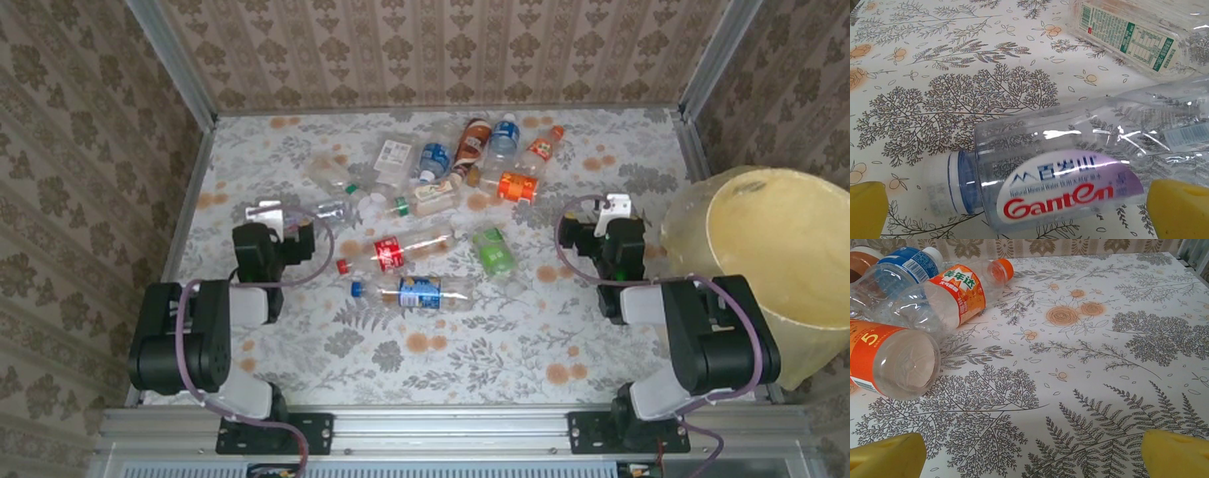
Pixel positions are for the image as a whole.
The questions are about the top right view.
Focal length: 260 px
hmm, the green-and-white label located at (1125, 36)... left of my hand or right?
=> Right
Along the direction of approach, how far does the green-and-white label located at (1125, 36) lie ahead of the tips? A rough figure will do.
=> About 12 centimeters
